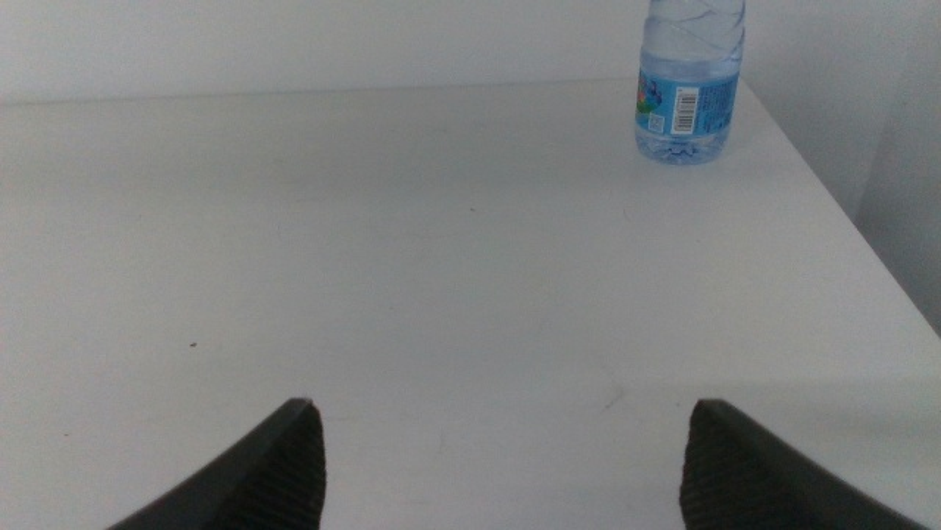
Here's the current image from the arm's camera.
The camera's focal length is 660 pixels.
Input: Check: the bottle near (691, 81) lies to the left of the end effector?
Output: no
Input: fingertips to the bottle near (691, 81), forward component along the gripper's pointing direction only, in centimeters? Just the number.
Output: 35.1
